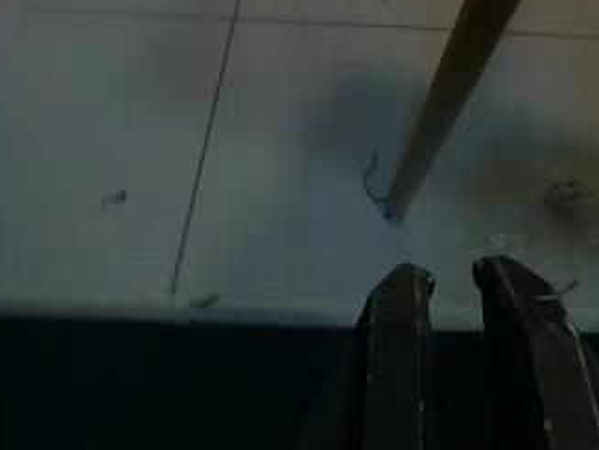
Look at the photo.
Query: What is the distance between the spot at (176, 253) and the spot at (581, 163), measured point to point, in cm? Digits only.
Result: 50.4
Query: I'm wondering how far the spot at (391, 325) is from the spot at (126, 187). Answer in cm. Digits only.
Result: 88.1
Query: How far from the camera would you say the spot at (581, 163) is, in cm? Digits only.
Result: 90.7
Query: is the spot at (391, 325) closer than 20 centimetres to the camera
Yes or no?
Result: Yes
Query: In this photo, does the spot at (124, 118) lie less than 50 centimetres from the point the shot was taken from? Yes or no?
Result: No
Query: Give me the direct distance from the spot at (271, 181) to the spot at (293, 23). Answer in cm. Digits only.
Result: 26.7
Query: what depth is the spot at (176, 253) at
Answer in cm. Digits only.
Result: 89.6
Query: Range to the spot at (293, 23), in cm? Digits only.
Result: 106.4
